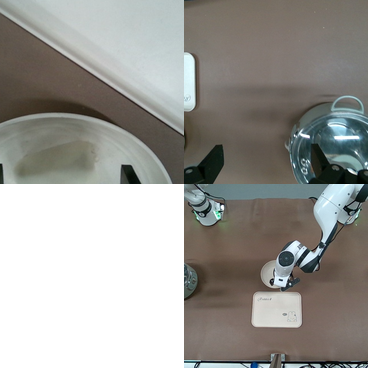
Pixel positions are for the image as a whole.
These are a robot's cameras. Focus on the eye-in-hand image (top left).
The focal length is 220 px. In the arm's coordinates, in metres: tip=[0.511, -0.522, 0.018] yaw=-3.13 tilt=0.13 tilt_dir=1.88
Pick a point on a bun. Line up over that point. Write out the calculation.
Bun: at (56, 176)
Spot straight below the gripper: (62, 165)
Error right in the picture: about -0.005 m
Error up in the picture: about -0.010 m
Picture right, in the arm's axes = (cos(yaw), sin(yaw)) = (cos(-3.13), sin(-3.13)) = (-1.000, -0.012)
Picture up, in the arm's axes = (-sin(yaw), cos(yaw)) = (0.012, -1.000)
Move = error right * picture right + error up * picture up = -0.005 * (-1.000, -0.012) + (-0.010) * (0.012, -1.000) = (0.005, 0.010) m
New position = tip + move = (0.511, -0.522) + (0.005, 0.010) = (0.516, -0.512) m
Length of the move = sqrt(0.005^2 + 0.010^2) = 0.011 m
Already lined up (within 0.02 m)? 0.011 < 0.02, so yes
